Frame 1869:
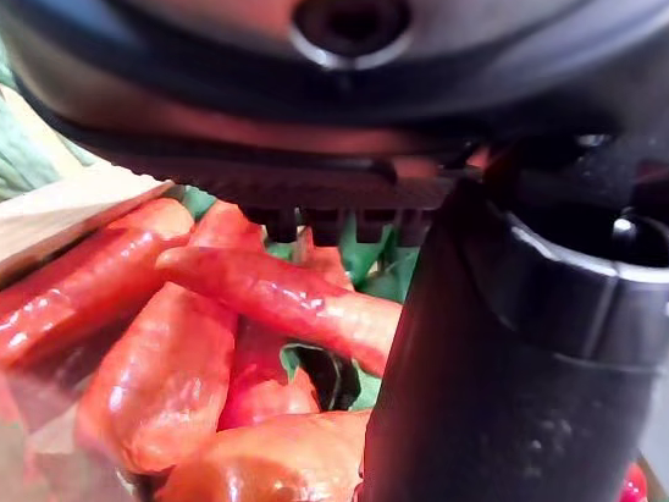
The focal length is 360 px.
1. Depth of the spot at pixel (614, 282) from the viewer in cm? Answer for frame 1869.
4.4 cm
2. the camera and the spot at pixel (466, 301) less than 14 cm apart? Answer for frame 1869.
yes
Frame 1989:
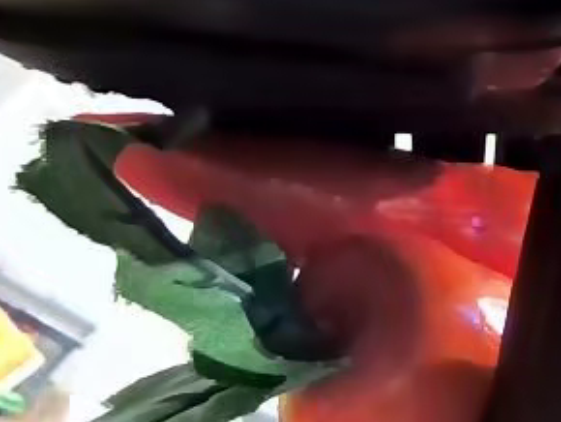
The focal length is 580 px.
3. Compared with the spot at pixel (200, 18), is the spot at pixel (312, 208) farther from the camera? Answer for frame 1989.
yes
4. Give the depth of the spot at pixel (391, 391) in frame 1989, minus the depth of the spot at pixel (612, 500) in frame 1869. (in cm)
2.6 cm
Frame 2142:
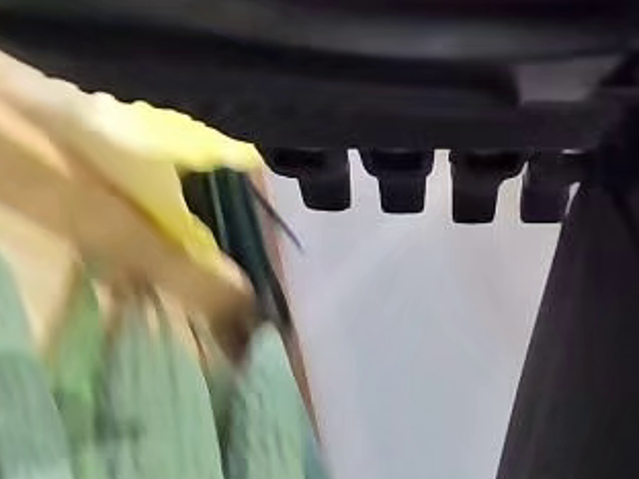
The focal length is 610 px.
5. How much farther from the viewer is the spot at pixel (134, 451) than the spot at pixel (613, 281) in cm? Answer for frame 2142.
19.3 cm
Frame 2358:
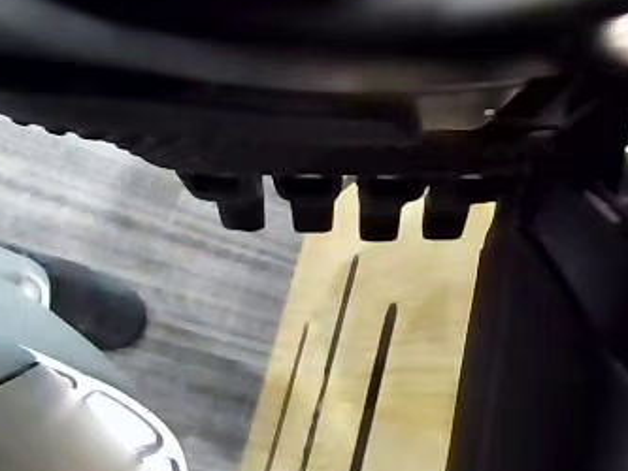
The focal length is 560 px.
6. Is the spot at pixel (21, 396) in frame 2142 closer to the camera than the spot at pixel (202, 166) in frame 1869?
no
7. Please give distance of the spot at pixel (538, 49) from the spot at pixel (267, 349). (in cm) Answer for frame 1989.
5.7 cm
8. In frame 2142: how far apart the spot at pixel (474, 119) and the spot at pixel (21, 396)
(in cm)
20.3 cm
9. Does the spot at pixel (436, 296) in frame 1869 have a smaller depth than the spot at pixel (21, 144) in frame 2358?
yes
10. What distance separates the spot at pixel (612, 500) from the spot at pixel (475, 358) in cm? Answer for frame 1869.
3.5 cm
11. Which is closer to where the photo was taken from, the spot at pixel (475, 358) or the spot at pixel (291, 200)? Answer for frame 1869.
the spot at pixel (475, 358)
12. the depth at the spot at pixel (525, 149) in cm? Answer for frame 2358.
6.7 cm
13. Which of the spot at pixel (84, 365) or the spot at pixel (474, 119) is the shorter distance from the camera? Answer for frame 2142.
the spot at pixel (474, 119)
